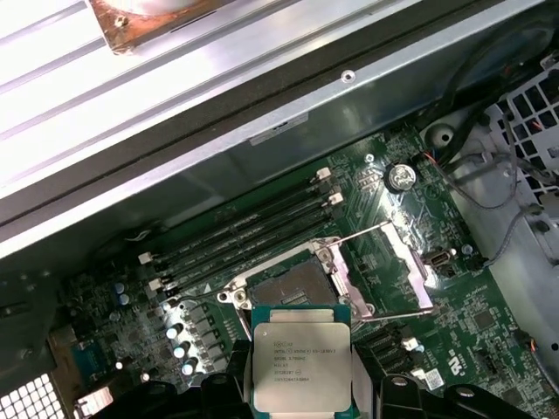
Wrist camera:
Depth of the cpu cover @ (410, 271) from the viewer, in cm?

The photo places the cpu cover @ (410, 271) at a depth of 20.9 centimetres.

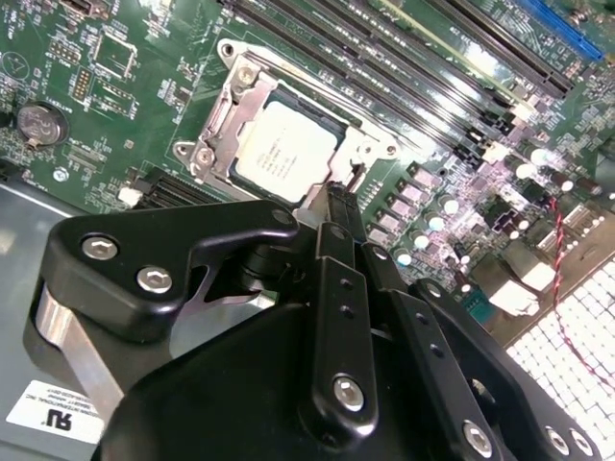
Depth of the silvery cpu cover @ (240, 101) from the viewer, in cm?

The photo places the silvery cpu cover @ (240, 101) at a depth of 18.0 centimetres.

